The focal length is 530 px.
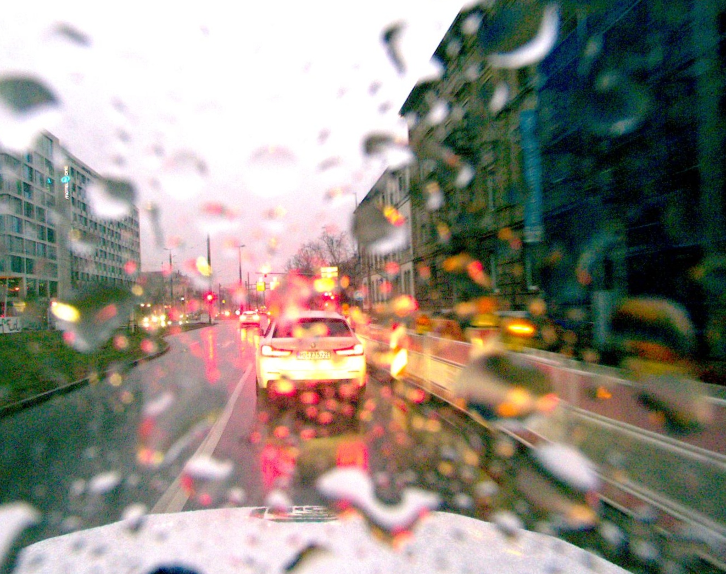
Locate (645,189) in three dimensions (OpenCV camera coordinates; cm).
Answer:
(550, -191, 1172)

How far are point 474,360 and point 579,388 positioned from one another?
1.77 metres

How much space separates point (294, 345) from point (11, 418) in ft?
14.3

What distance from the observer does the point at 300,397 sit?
25.4ft

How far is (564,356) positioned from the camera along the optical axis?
15.4 feet

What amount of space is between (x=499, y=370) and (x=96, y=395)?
7.33m

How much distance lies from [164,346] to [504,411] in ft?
55.9

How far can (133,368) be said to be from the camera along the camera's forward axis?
13.3m

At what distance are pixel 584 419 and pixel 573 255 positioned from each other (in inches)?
483

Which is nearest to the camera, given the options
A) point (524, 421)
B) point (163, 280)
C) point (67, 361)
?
point (524, 421)

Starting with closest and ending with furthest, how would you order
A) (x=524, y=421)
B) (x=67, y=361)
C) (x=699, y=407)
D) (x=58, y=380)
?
1. (x=699, y=407)
2. (x=524, y=421)
3. (x=58, y=380)
4. (x=67, y=361)

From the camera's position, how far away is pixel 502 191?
23952 mm

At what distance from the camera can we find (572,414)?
457 cm

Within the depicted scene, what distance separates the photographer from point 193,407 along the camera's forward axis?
300 inches

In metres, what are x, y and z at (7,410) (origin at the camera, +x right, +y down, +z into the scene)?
(-5.37, 1.83, 7.24)

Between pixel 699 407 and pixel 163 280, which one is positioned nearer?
pixel 699 407

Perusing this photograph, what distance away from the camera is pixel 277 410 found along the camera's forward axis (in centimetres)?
761

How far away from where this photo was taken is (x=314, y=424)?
769 cm

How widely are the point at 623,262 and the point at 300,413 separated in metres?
7.83

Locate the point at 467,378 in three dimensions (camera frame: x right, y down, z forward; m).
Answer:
(1.11, 1.03, 6.22)

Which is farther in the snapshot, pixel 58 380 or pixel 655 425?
pixel 58 380

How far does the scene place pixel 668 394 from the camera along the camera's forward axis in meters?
3.44

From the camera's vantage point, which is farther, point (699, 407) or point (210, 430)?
point (210, 430)
